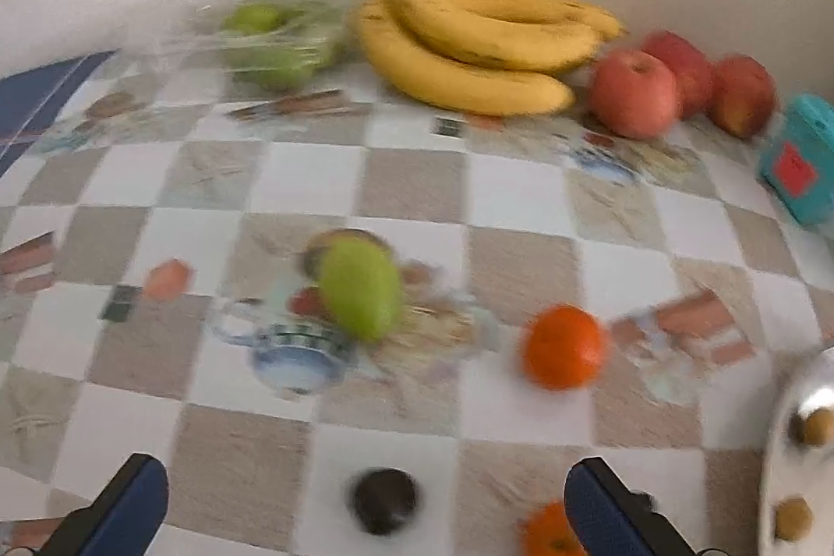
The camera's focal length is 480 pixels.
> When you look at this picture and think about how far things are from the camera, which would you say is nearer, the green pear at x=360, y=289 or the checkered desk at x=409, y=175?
green pear
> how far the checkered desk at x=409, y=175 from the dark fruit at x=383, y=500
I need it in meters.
0.197
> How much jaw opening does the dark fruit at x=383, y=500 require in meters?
0.030
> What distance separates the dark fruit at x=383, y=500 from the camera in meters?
0.177
